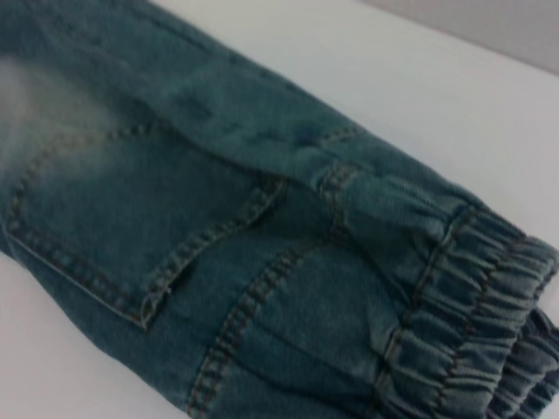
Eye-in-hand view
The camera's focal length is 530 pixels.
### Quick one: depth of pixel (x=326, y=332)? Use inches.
9 in

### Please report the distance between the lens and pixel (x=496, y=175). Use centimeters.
30 cm

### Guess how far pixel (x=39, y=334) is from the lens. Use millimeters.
279 mm

